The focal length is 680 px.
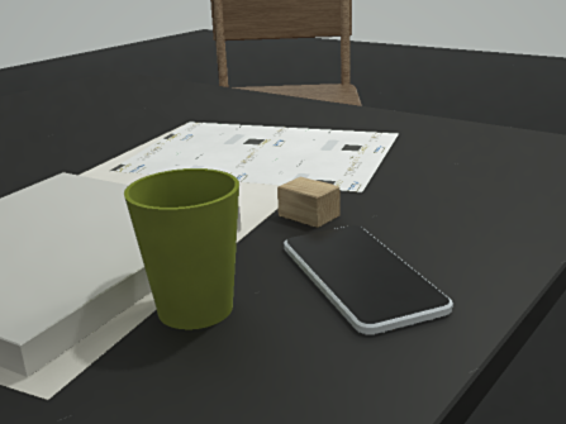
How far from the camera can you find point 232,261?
18.23 inches

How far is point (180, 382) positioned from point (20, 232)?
239 millimetres

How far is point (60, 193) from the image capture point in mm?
651

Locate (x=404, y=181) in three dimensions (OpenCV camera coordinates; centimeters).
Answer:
(12.8, -3.2, 71.1)

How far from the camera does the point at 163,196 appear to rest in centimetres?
48.5

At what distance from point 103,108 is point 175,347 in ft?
2.287

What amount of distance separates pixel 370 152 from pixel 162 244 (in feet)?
1.387

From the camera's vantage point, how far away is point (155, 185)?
0.479 metres

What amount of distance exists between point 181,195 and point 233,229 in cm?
6.0

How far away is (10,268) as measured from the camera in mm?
507

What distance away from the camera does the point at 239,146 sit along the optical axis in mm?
848

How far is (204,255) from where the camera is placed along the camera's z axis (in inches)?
17.26

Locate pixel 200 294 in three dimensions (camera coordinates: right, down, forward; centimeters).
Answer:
(-5.5, 5.5, 45.2)

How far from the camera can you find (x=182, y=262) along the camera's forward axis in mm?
437
